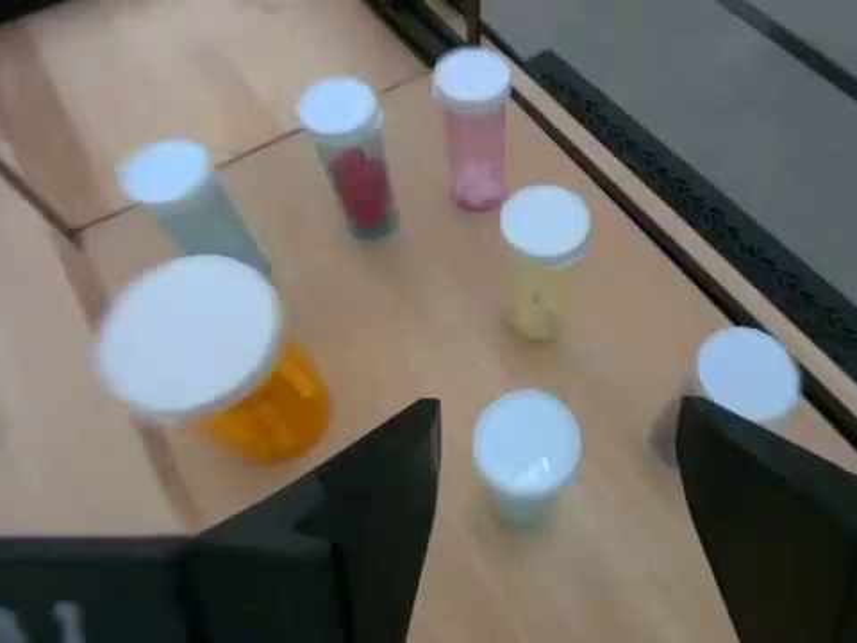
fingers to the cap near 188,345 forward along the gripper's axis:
0.038 metres.
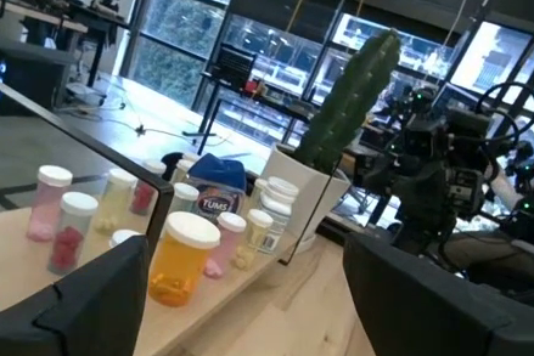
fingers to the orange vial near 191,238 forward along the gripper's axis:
0.168 metres.
